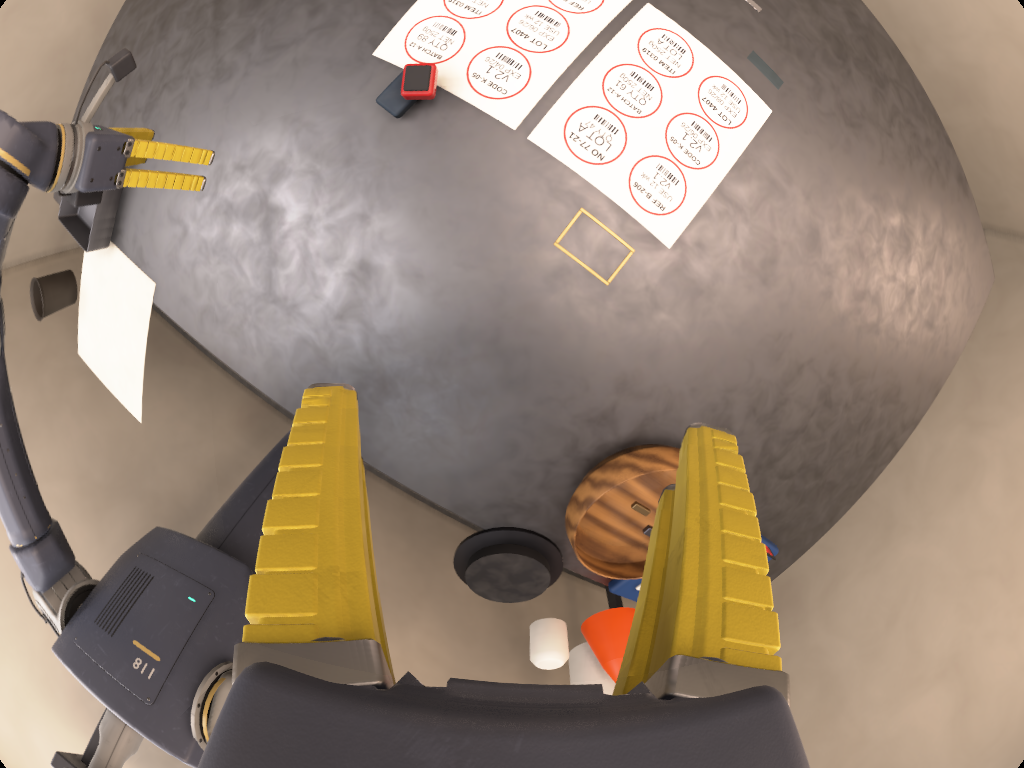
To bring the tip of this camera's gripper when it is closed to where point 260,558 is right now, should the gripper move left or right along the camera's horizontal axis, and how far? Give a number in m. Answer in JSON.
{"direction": "left", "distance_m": 0.051}

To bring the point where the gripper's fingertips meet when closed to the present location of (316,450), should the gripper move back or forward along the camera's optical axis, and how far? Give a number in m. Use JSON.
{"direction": "back", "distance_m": 0.052}

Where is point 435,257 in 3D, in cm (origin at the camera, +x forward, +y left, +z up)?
(52.6, 11.1, 18.3)

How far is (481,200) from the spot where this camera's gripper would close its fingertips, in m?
0.451

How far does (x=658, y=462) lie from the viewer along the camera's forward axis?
1.873 ft

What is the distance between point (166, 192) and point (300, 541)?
843 millimetres

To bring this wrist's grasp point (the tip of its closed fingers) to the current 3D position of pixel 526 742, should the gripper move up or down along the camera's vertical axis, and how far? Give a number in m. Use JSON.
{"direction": "down", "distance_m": 0.020}

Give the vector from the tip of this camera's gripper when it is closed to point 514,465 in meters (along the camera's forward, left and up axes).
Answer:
(0.522, -0.002, -0.117)

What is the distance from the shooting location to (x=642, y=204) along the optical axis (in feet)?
1.588

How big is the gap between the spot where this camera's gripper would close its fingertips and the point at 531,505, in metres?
0.596

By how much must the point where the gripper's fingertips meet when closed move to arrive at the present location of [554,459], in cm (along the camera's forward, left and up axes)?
(51.5, -7.2, -10.6)

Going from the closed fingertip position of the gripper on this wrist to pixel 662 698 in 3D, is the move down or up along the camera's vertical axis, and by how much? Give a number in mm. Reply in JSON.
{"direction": "down", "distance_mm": 24}

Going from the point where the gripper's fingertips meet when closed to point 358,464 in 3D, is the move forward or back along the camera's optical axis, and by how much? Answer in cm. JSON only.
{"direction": "back", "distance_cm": 5.1}

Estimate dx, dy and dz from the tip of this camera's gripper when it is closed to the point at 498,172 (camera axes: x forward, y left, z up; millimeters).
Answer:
(332, 22, 320)

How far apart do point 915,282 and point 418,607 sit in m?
1.787

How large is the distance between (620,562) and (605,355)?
0.446 m

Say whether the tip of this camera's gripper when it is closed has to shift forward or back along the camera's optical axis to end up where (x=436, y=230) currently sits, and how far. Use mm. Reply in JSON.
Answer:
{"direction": "forward", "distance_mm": 366}

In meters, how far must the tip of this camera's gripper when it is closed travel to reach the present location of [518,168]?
0.462

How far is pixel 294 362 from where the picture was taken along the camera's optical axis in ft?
1.956

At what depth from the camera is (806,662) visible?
1.092 metres
